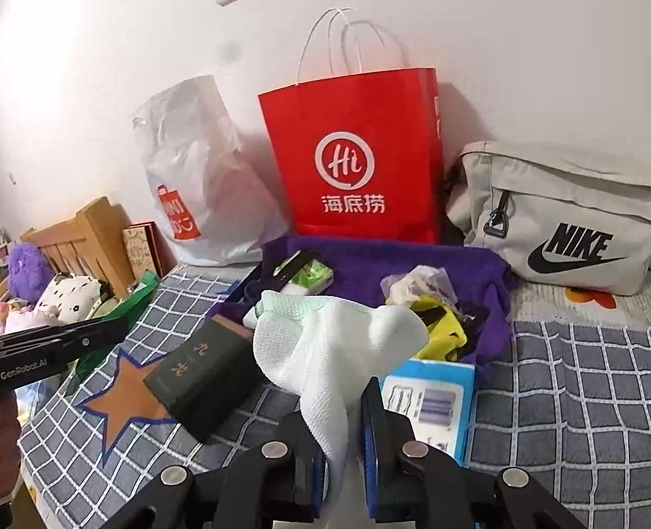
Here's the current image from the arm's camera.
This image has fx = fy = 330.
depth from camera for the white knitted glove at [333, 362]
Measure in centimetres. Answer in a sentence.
The camera sees the white knitted glove at [333, 362] at a depth of 10.5 cm.
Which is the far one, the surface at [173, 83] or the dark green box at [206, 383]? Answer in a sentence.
Comparing the dark green box at [206, 383] and the surface at [173, 83], the more distant object is the surface at [173, 83].
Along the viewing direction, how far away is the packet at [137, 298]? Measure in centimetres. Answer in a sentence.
Seen from the camera, the packet at [137, 298] lies at a depth of 23.3 cm.
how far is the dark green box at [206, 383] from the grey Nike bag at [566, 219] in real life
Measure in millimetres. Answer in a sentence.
The 3D distance between the grey Nike bag at [566, 219] and the dark green box at [206, 383] comes to 446 mm.
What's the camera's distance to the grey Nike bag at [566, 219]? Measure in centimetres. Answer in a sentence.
The grey Nike bag at [566, 219] has a depth from the camera of 32.0 cm.
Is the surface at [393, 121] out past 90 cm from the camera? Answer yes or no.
no
